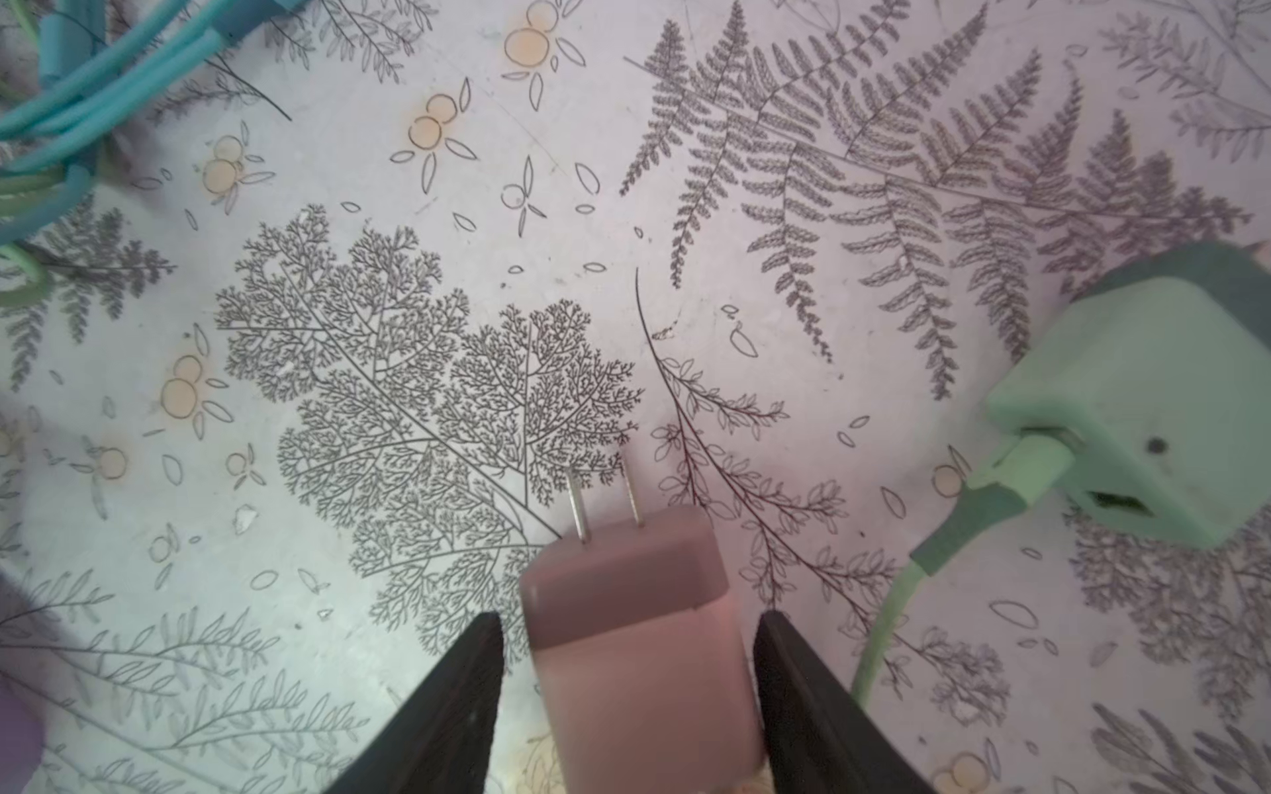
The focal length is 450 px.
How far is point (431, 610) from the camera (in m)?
0.113
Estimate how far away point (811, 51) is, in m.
0.123
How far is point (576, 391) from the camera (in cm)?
11.7
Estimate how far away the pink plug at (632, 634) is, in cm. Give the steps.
Actual size ~ 3.9 cm
Opposite edges: (532, 654), (736, 614)
Size in the image = sqrt((736 - 532)**2 + (654 - 614)**2) = 208 px
Distance from the camera = focal length * actual size / size in the image = 450 * 3.9 / 208 = 8.4 cm
